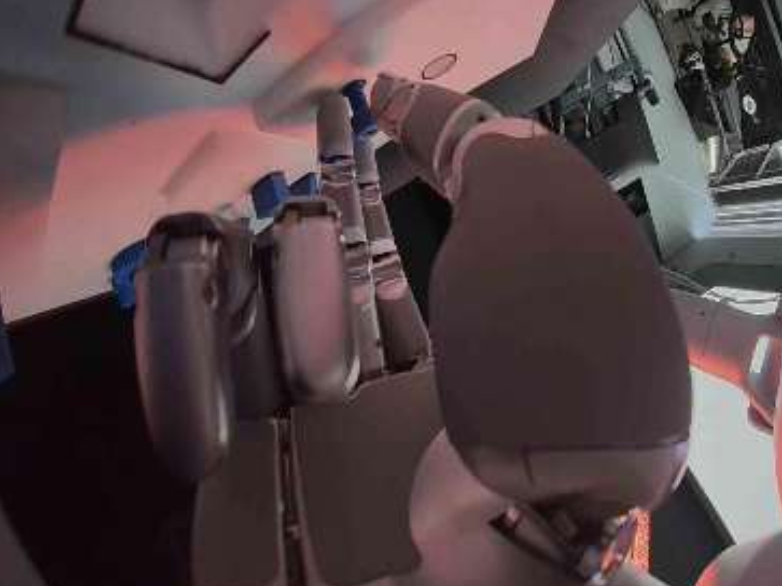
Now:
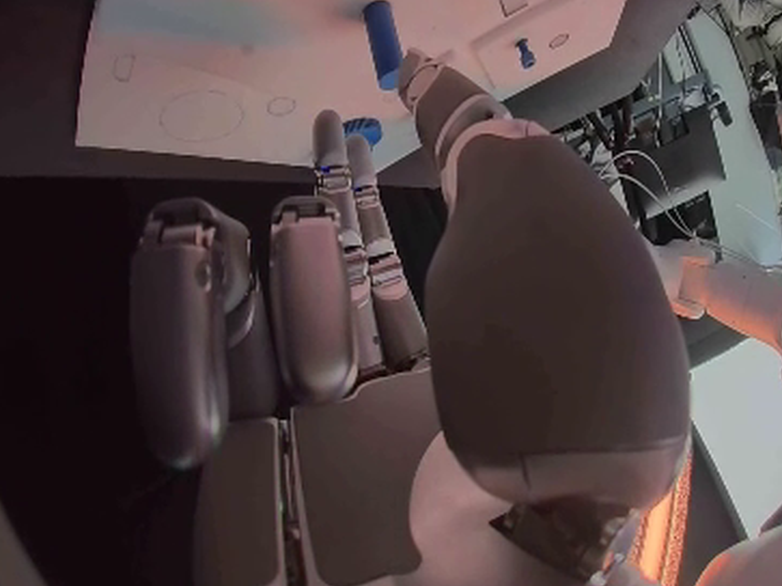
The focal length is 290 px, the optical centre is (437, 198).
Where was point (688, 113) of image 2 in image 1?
[618, 100]
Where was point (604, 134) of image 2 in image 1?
hidden
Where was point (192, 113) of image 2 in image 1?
out of view
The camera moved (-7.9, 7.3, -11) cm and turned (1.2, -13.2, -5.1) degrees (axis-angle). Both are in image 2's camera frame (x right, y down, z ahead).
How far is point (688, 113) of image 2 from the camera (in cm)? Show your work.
Match in image 1: (618, 100)
Lens distortion: too large to triangulate
Depth: about 113.6 cm
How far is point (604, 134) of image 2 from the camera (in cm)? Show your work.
Match in image 1: hidden, so can't triangulate
Depth: about 78.0 cm
